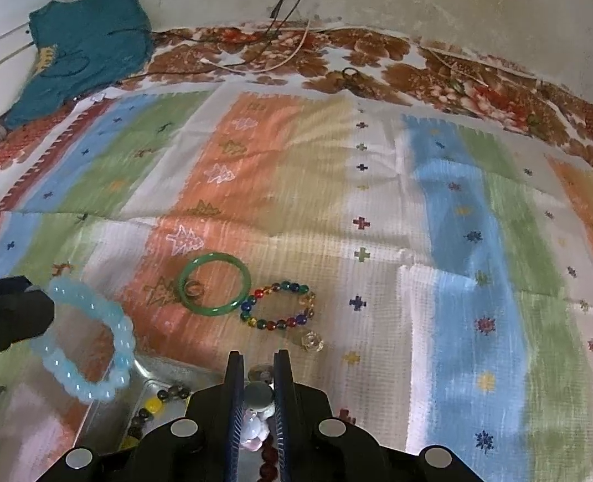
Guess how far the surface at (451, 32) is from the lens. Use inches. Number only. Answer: 29.8
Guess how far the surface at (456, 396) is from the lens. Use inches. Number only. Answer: 10.1
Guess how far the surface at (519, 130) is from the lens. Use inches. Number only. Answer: 24.8
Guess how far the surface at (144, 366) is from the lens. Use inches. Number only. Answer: 8.8
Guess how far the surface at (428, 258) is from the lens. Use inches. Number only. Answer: 14.0
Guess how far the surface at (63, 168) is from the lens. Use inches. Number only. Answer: 18.6
